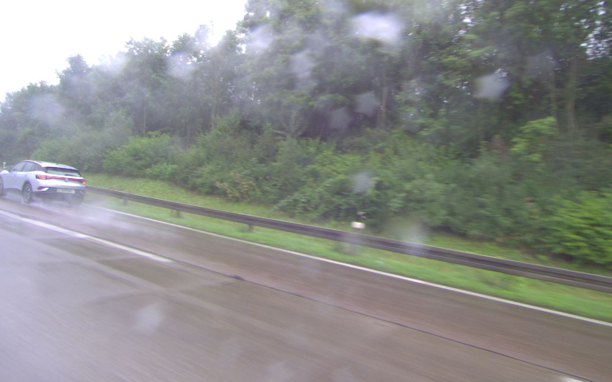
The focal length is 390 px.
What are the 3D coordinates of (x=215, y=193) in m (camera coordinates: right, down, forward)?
(-4.91, 0.12, 21.43)

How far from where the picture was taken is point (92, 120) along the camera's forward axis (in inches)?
1595

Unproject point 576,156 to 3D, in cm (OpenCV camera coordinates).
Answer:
(1013, -125, 1400)

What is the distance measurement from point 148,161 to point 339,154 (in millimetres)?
13335

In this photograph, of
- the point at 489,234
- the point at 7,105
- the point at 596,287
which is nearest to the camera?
the point at 596,287

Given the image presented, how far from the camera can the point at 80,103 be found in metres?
39.5

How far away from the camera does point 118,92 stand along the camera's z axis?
40.3 metres

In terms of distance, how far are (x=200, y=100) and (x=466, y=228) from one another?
30.4 metres

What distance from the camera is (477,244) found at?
13.2 meters

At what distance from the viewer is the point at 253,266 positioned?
27.0 ft

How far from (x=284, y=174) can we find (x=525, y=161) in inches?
416

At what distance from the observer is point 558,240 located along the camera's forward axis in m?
11.7

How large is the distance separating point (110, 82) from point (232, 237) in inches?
1316

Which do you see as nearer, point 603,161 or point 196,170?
point 603,161

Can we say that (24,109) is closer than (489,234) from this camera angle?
No

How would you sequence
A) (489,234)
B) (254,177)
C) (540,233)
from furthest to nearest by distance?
(254,177) → (489,234) → (540,233)

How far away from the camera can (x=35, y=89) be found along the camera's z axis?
4144cm

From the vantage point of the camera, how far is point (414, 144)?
17989 mm

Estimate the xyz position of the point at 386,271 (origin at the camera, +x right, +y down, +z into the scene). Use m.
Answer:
(2.05, 1.96, 9.62)

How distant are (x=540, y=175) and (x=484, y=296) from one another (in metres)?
8.19

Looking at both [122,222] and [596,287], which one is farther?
[122,222]

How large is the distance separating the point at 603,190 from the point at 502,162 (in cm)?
412

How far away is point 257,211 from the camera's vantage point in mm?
19089
